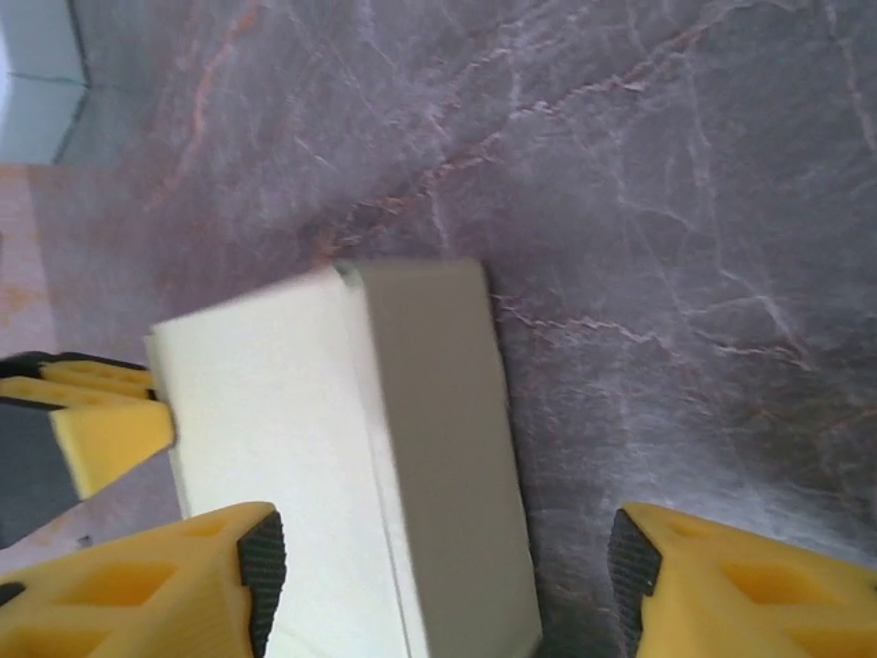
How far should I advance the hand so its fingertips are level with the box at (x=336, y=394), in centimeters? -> 3.5
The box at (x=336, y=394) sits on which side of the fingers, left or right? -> left
